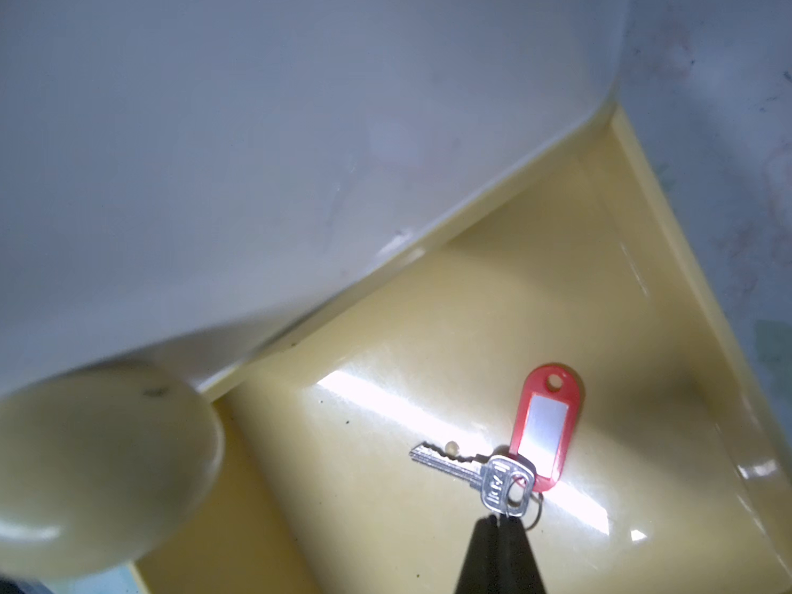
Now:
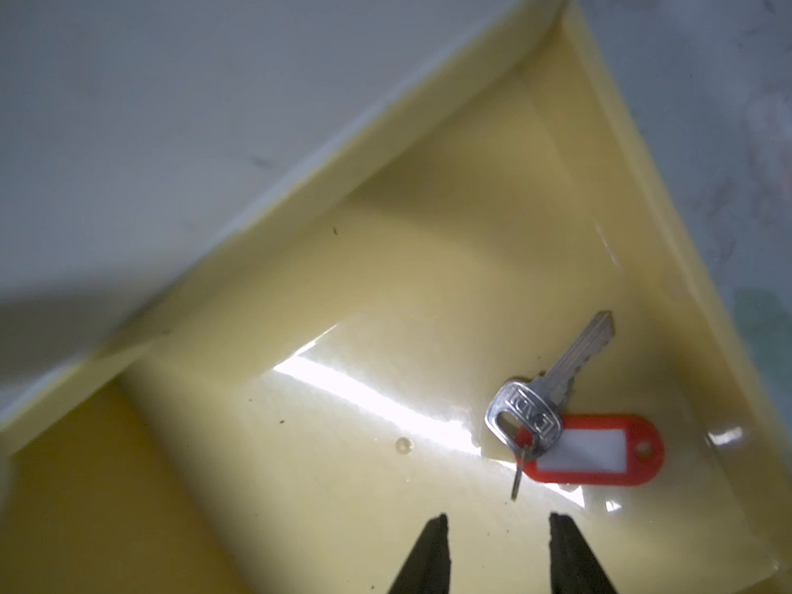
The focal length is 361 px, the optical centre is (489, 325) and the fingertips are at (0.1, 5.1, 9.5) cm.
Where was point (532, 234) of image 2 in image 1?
[573, 268]
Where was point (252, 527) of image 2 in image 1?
[315, 513]
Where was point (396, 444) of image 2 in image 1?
[446, 447]
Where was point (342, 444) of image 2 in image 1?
[398, 444]
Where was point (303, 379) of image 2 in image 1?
[369, 385]
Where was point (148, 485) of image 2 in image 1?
[236, 470]
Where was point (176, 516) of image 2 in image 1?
[256, 498]
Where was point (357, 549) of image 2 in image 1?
[406, 539]
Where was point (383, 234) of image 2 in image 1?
[455, 271]
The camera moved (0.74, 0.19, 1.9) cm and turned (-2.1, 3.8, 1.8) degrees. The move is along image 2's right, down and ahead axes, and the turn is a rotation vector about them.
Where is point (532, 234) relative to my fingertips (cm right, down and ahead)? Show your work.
Same point in image 1: (573, 268)
Lens distortion: small, but non-square pixels can throw off triangulation
Depth by eye ≈ 12.0 cm
Right of the camera ≈ 1.4 cm
Down from the camera ≈ -2.8 cm
From the fingertips = (right, down, depth) - fingertips = (1.4, -2.8, 12.0) - (0.1, 5.1, 9.5) = (1.3, -7.9, 2.5) cm
Would closing now pinch that exact spot? no
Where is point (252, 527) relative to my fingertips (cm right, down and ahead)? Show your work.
Same point in image 1: (315, 513)
Lens distortion: small
With the camera's turn undone = (315, 513) rotated by (2.1, -3.8, -1.8) degrees = (294, 508)
Shift in x = 294 - 252 = 42 px
Pixels from centre = 294 - 489 = -195 px
Depth = (focal length × move right - pixels from centre × move ahead) / shift = (361 × 0.74 - (-195) × 1.9) / 42 = (267.14 - (-370.5)) / 42 = 637.64 / 42 = 15.2 cm
Right of the camera ≈ -10.0 cm
Down from the camera ≈ 7.9 cm
From the fingertips = (right, down, depth) - fingertips = (-10.0, 7.9, 15.2) - (0.1, 5.1, 9.5) = (-10.1, 2.8, 5.7) cm
Would closing now pinch that exact spot? no
